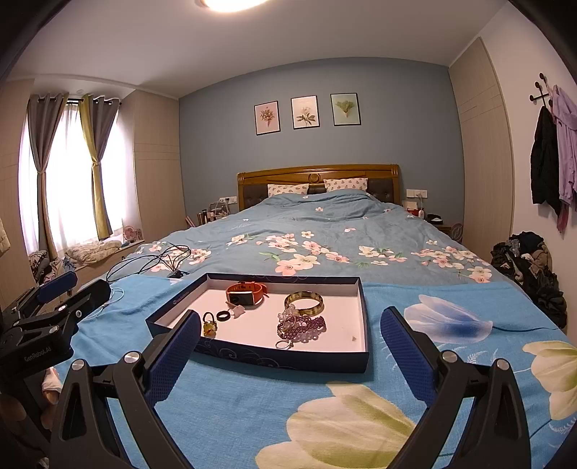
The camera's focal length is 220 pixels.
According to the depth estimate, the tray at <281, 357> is 21.5 cm from the camera.
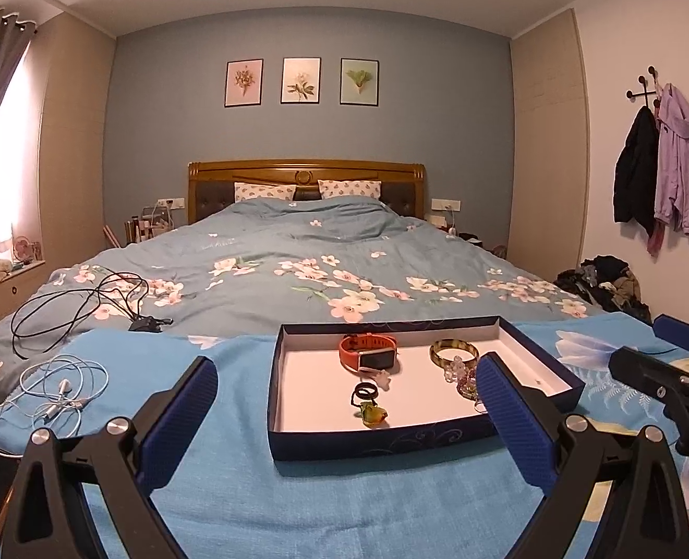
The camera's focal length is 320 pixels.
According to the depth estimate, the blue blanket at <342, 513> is 17.1 cm from the camera.
